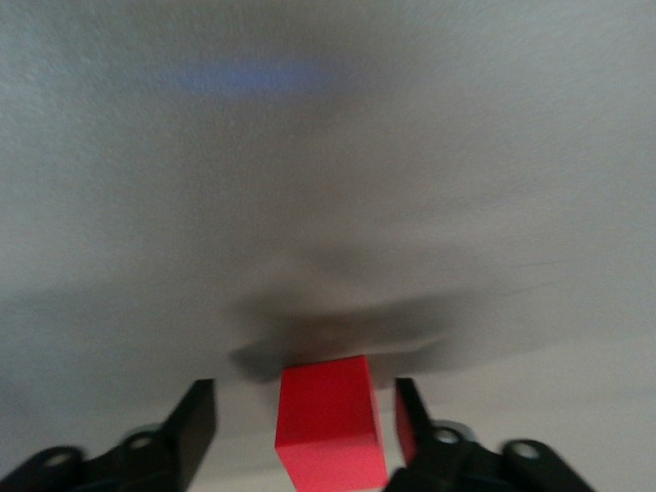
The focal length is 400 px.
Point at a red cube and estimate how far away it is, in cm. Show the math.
Location: (329, 440)
Opposite edges: (276, 435), (377, 420)
Size in the image = sqrt((377 - 276)^2 + (435 - 420)^2) = 102 px
Physical size ≈ 3.7 cm
Distance = focal length * physical size / size in the image = 400 * 3.7 / 102 = 14.5 cm
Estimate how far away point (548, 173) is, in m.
0.12
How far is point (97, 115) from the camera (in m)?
0.11
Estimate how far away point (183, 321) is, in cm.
14.7
